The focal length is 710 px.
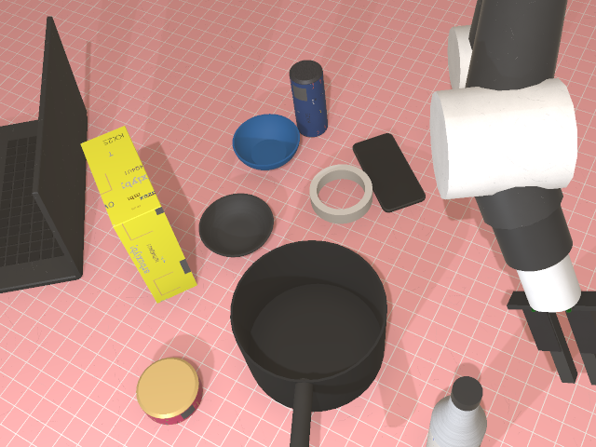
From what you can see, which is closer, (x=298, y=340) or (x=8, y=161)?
(x=298, y=340)

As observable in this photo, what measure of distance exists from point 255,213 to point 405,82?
0.373m

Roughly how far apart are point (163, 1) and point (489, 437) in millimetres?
1042

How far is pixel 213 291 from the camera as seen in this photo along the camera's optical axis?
1053 millimetres

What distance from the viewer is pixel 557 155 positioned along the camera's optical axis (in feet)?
1.867

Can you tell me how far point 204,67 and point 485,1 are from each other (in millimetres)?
776

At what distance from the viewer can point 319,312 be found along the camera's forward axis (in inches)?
39.85

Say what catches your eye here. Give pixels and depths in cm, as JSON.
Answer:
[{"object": "bottle", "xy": [458, 416], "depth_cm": 72.2}, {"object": "bowl", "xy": [266, 142], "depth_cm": 119.9}]

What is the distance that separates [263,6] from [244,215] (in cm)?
50.2

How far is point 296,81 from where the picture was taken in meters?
1.093

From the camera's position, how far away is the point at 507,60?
1.939ft

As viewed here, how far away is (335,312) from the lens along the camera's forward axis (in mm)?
1010

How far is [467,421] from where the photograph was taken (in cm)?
72.8

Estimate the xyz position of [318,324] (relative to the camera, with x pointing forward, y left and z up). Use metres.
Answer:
(1.002, -0.030, -0.143)

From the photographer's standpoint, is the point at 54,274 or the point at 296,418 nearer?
the point at 296,418

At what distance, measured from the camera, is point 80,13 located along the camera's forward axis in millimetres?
1444

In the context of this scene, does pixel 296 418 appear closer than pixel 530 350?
Yes

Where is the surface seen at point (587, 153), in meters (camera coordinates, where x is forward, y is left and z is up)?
(1.125, -0.461, 0.112)
